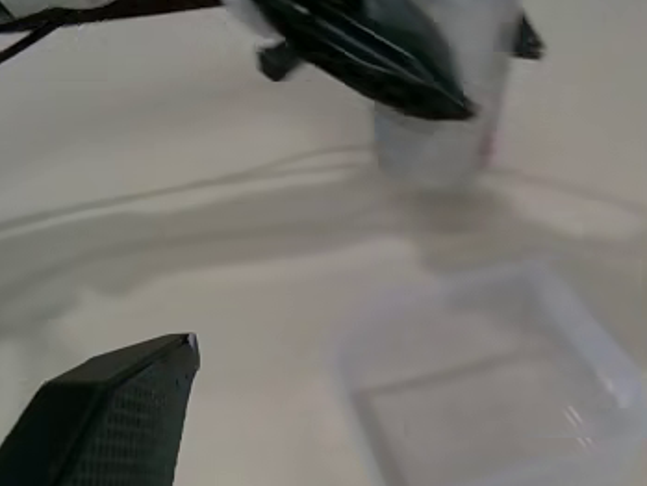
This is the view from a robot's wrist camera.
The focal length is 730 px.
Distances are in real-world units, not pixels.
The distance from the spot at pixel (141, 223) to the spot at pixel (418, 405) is 0.20 m.
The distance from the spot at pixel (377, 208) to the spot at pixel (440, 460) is 0.18 m.
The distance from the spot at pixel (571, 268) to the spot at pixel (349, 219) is 0.12 m.
